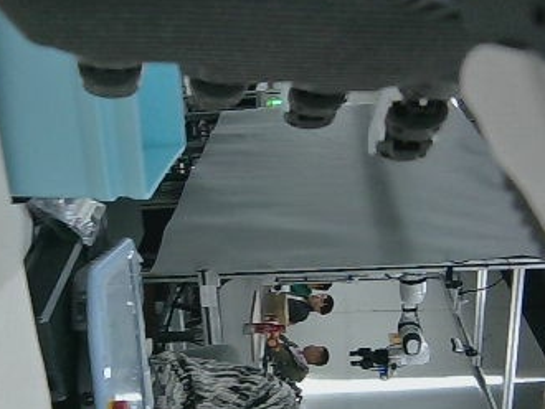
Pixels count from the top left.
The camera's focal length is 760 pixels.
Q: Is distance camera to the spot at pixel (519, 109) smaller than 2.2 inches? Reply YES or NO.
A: NO.
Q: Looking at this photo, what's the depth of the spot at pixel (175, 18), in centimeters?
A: 10.0 centimeters from the camera.
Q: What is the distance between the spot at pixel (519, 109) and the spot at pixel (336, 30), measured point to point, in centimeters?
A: Close to 3.0 centimeters.
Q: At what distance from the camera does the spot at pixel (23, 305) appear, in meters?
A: 0.674 meters or so.
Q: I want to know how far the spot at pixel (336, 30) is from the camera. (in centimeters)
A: Around 10.1 centimeters.
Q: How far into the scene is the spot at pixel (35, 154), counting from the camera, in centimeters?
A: The camera is 65.4 centimeters from the spot at pixel (35, 154).
